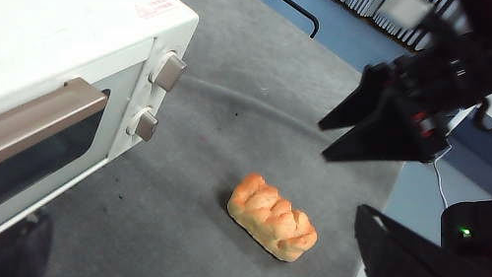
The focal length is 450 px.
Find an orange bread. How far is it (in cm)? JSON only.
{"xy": [272, 217], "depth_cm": 49.2}
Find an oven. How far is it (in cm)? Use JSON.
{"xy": [12, 24], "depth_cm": 29.7}
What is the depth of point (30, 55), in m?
0.282
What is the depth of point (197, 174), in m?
0.555
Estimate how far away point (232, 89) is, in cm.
71.6
